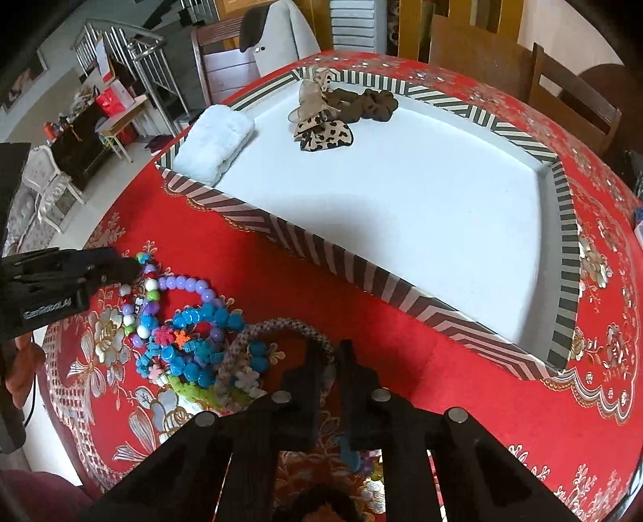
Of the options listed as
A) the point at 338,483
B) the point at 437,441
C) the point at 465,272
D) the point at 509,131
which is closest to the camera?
the point at 437,441

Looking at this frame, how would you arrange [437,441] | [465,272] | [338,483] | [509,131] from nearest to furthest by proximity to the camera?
1. [437,441]
2. [338,483]
3. [465,272]
4. [509,131]

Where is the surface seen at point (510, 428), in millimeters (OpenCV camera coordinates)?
(112, 86, 98)

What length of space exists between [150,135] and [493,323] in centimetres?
305.3

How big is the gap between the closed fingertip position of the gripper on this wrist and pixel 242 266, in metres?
0.077

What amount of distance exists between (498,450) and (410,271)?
0.111 m

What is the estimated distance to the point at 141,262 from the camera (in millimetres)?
157

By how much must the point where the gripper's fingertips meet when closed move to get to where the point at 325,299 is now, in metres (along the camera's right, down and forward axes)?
(0.000, -0.028, 0.012)

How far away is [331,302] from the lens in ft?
0.459

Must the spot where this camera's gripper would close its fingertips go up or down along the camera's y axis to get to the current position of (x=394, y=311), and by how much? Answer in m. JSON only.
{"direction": "up", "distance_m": 0.022}

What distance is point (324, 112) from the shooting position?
16.9cm

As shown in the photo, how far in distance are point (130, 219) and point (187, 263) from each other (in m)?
0.117

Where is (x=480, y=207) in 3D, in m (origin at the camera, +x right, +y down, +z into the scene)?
(0.120, -0.060, 0.157)

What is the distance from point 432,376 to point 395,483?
8.5 centimetres

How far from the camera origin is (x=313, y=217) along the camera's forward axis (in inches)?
6.39

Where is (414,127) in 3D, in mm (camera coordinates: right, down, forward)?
(92, -159, 201)

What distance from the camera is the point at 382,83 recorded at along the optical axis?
0.670 ft

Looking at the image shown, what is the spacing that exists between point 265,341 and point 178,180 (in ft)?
0.470

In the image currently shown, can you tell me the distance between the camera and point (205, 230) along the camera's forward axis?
0.171 meters

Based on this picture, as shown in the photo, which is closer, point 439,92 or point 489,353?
point 489,353

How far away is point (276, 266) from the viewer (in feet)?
0.500

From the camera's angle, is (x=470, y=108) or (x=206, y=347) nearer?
(x=206, y=347)

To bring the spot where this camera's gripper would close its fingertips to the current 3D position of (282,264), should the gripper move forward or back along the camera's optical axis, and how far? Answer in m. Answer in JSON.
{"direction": "forward", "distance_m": 0.023}

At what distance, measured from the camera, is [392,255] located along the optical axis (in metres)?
0.146

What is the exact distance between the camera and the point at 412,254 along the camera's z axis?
0.146 metres

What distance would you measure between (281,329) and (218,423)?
63 mm

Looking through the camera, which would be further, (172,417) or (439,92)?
(439,92)
